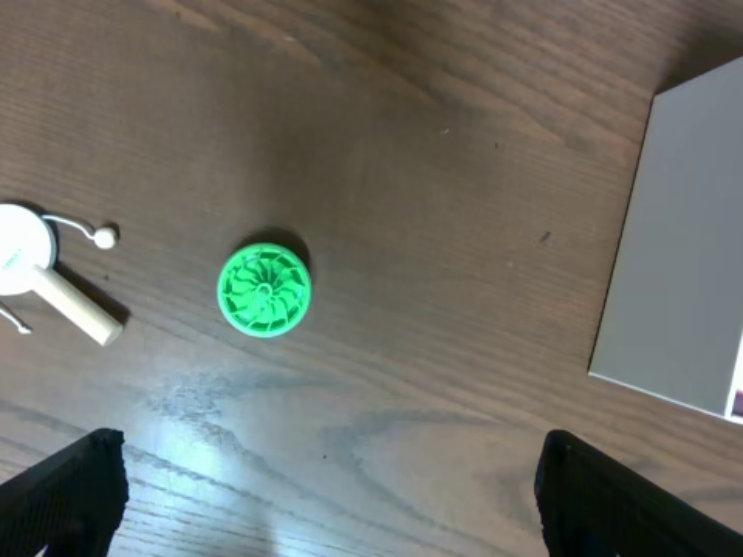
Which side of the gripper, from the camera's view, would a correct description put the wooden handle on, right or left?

left

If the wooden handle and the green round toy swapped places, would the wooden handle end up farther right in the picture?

yes

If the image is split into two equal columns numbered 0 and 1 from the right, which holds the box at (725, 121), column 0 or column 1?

column 0

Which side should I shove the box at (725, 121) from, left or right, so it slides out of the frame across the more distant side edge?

right

